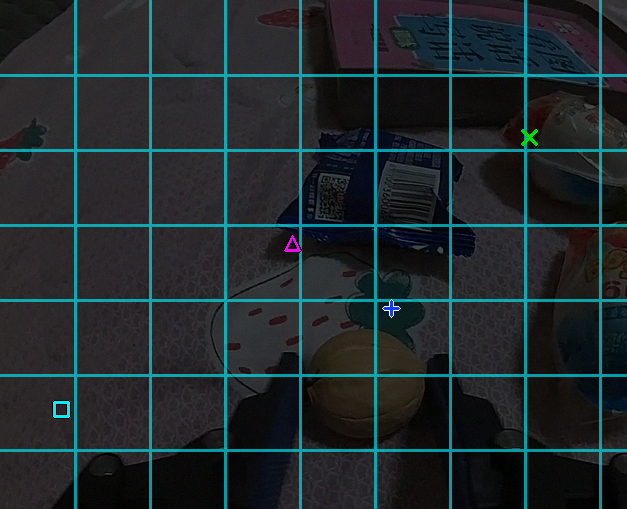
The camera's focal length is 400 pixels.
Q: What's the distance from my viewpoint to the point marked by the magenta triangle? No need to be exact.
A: 0.15 m
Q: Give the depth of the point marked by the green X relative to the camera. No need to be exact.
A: 0.16 m
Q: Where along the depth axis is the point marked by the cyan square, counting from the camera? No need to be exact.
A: 0.11 m
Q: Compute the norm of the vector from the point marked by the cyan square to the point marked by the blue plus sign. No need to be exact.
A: 0.12 m
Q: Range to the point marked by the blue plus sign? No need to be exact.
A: 0.13 m
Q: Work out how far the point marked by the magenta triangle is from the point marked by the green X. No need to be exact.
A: 0.12 m
